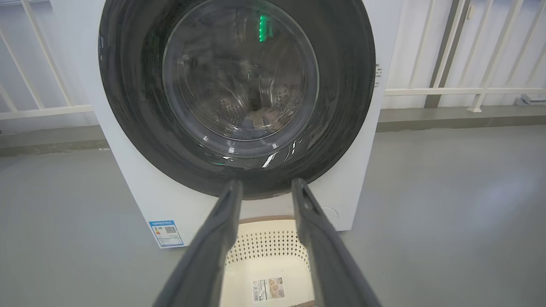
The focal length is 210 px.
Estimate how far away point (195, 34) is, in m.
0.345
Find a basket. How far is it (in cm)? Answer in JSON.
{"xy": [268, 282], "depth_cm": 50.1}
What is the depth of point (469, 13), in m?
1.059
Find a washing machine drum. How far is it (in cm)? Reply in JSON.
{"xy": [237, 76], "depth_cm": 40.0}
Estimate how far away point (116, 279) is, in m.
0.520
